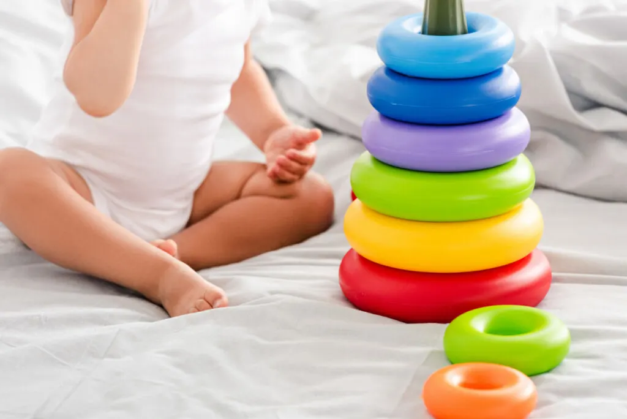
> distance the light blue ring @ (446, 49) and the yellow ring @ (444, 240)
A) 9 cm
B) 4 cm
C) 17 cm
C
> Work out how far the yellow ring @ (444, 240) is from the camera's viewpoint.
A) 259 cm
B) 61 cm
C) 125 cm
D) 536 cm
C
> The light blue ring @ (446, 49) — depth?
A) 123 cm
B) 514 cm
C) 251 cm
A
